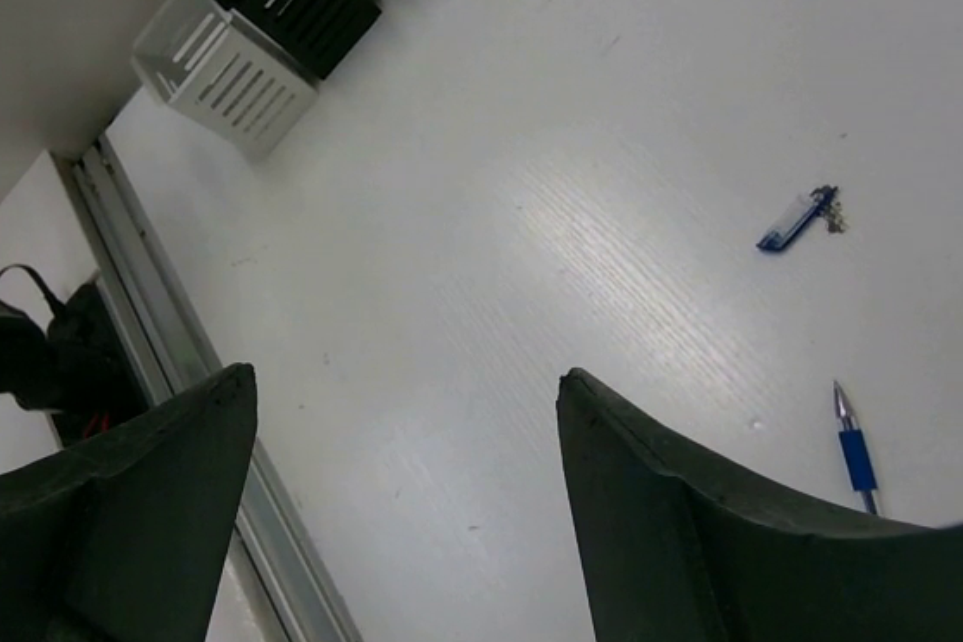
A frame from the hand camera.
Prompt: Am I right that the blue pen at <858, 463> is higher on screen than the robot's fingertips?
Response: No.

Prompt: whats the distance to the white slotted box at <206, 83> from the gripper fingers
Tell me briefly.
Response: Around 41.8 cm, I'd say.

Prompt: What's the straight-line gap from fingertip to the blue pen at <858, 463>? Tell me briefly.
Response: Around 28.6 cm, I'd say.

